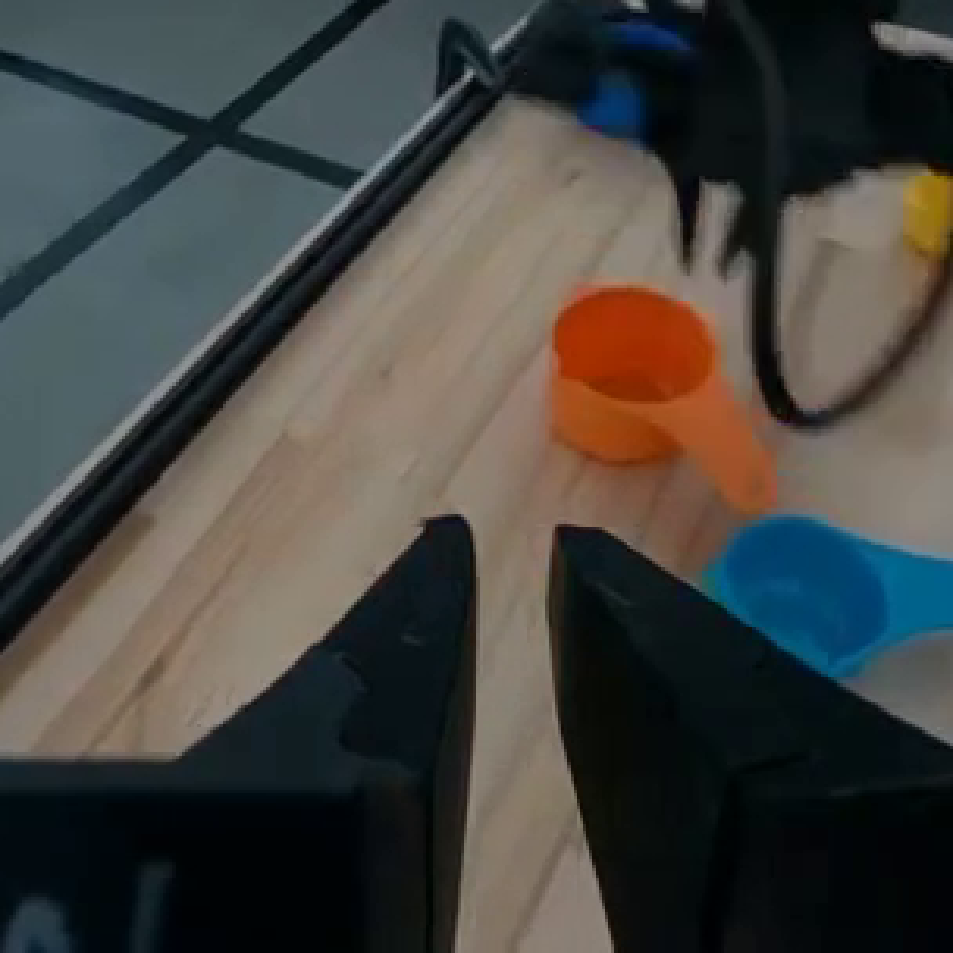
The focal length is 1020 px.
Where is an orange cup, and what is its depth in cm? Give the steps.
Position in the image: (647, 340)
Endpoints: (553, 348), (753, 422)
Apparent size = sqrt((753 - 553)**2 + (422 - 348)**2) = 213 px
True size ~ 10.5 cm
Depth = focal length * true size / apparent size = 1020 * 10.5 / 213 = 50.3 cm
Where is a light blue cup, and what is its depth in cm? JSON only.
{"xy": [826, 590], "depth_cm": 44.0}
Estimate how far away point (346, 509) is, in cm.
49.9
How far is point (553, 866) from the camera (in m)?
0.385
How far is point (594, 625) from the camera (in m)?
0.086
